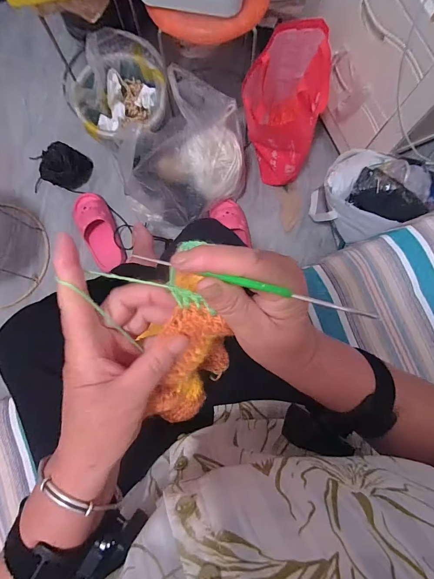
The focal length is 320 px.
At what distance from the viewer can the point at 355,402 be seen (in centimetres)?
25.9

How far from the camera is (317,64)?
0.824 meters

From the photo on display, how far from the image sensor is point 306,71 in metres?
0.817

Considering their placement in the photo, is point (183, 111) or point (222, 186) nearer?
point (183, 111)

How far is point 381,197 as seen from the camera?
2.592 feet

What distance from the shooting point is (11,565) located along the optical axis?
21.7 cm

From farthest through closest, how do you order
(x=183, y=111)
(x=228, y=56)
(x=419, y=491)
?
(x=228, y=56) > (x=183, y=111) > (x=419, y=491)

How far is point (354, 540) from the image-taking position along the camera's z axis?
16.3 cm

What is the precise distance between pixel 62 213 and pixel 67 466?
41.38 inches

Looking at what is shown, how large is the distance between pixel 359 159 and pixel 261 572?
35.88 inches

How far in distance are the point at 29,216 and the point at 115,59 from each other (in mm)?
559

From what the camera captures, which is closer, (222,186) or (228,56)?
(222,186)

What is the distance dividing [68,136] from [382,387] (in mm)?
1321

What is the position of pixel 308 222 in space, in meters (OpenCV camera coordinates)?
(0.303, -0.220, 1.058)

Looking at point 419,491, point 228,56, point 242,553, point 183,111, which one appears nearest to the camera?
point 242,553

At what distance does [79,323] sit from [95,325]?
11mm

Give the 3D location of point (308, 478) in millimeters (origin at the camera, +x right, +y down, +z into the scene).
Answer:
(60, 124, 211)

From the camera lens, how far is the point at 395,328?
50.4 cm

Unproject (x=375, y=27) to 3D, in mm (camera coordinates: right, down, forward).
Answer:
(389, -644, 790)

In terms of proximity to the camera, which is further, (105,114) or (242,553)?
(105,114)

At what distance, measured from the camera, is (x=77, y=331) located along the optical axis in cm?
20.7

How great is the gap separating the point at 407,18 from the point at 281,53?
0.334 meters

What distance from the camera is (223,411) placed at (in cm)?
38.4
